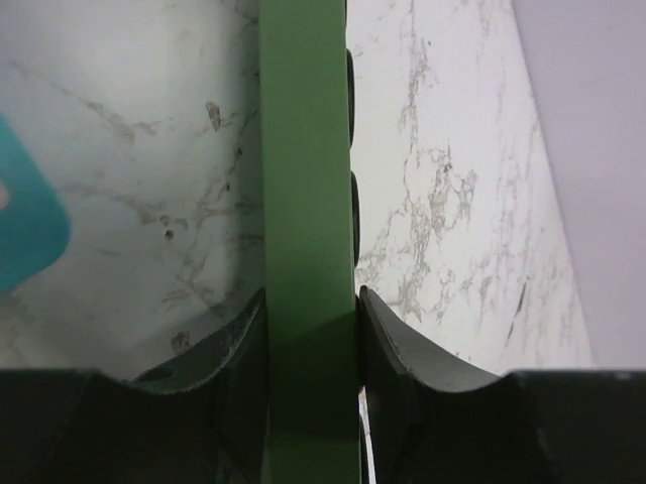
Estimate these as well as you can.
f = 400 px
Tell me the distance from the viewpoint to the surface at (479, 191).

0.333 meters

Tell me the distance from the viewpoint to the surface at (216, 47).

0.151 meters

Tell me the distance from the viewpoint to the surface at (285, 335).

0.125 meters

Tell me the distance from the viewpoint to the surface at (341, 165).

0.128 meters

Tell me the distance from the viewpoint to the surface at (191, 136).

0.142 meters

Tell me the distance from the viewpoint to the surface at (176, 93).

0.138 meters

